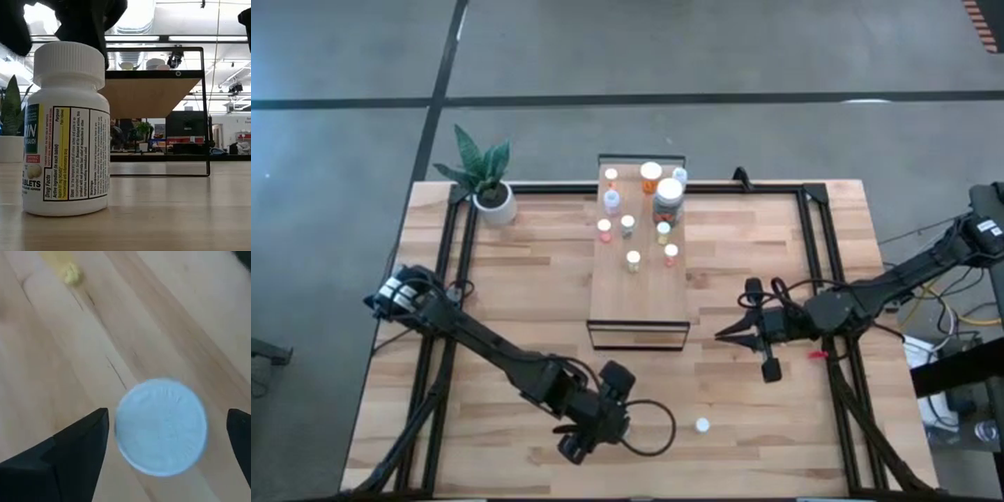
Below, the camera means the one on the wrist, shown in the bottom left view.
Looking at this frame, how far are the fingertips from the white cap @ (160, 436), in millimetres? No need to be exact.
Around 14 mm to the white cap @ (160, 436).
